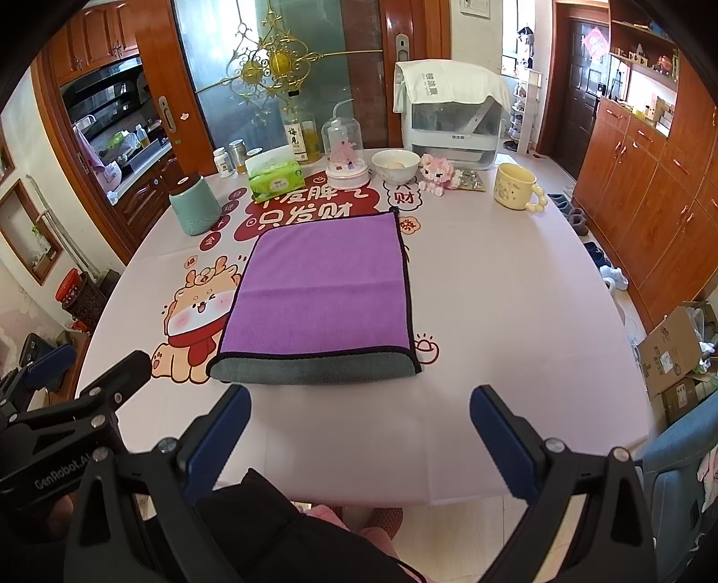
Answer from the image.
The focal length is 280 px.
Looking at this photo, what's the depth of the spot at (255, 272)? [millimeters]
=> 470 millimeters.
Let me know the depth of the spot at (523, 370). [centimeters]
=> 32.7 centimeters.
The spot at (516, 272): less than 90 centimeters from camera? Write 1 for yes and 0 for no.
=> 1
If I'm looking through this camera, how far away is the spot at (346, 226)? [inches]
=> 20.5 inches.
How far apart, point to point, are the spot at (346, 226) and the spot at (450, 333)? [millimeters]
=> 289 millimeters.
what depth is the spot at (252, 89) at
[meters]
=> 0.613 meters.
